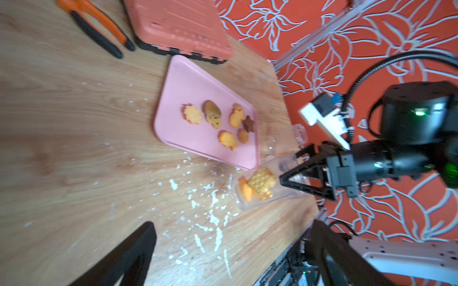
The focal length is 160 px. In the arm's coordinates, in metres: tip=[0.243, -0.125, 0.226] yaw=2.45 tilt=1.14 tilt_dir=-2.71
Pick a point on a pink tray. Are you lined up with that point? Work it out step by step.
Pink tray: at (188, 81)
Spot straight below the gripper: (131, 229)
Gap right in the image ≈ 0.045 m
Gap up in the image ≈ 0.300 m
Image right, in the arm's axes = (cos(yaw), sin(yaw)) = (cos(2.45), sin(2.45)) = (-0.770, 0.638)
Image up, in the arm's axes = (-sin(yaw), cos(yaw)) = (-0.638, -0.770)
Move = gap right * image right + gap up * image up = 0.045 * (-0.770, 0.638) + 0.300 * (-0.638, -0.770) = (-0.226, -0.202) m
Target = tip + move = (0.243, -0.125) + (-0.226, -0.202) = (0.017, -0.327) m
Distance to move = sqrt((-0.226)^2 + (-0.202)^2) = 0.303 m
Lined up (within 0.02 m)? 0.303 >= 0.02, so no
